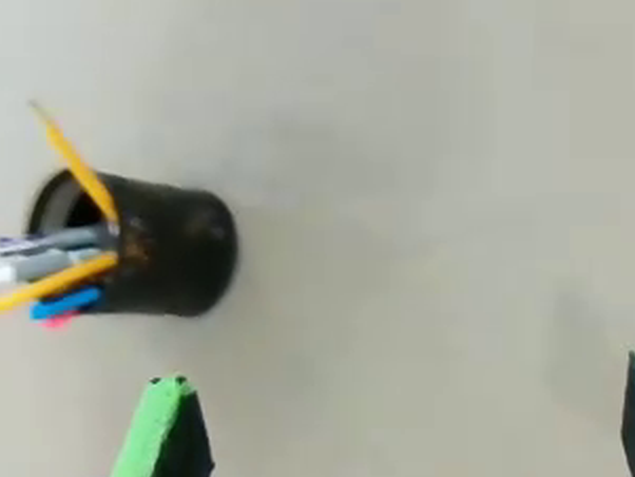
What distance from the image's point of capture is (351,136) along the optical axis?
419mm

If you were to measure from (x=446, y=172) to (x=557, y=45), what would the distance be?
86 mm

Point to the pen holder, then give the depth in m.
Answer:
(161, 247), 0.400 m

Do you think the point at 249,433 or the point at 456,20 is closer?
the point at 456,20

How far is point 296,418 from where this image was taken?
1.387 ft

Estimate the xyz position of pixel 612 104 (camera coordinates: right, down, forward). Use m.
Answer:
(0.141, -0.064, 0.343)

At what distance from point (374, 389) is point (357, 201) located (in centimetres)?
10.1

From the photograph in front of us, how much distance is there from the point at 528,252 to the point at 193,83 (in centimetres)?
24.7

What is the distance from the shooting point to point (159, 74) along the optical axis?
1.654ft

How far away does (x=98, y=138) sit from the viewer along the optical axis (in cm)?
53.1

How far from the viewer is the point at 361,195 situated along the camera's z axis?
1.353 ft

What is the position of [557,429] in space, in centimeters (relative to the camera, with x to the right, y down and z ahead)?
(11.3, 9.2, 34.5)

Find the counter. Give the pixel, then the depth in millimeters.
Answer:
(572, 108), 354 millimeters

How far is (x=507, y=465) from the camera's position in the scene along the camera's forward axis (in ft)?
1.170

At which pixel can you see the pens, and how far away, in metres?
(43, 266), 0.397 metres

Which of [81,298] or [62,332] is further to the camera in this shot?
[62,332]

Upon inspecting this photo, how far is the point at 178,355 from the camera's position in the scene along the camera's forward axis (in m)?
0.472

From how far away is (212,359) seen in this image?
18.02 inches

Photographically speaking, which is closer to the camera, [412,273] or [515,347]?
[515,347]

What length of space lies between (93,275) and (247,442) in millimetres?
137
